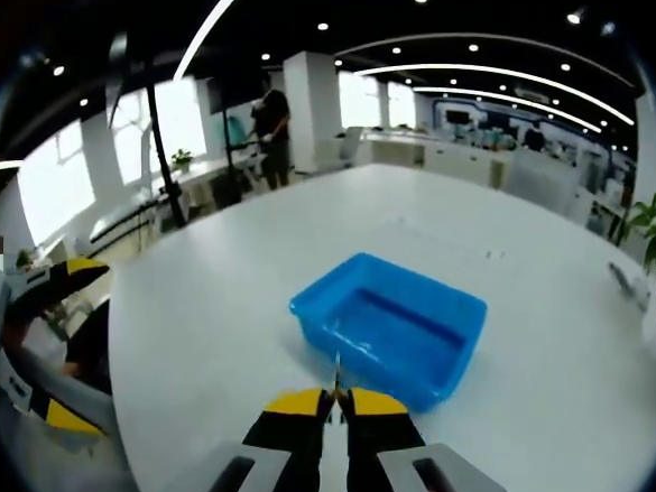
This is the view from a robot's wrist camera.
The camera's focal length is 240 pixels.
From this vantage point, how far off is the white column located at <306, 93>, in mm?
2949 mm.
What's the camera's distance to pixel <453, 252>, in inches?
14.8 in.
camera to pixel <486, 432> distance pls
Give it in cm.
12.4 cm.
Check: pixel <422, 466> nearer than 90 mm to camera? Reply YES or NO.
YES.
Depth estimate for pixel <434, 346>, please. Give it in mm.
219 mm.
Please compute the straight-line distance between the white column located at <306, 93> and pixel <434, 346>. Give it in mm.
3629 mm.
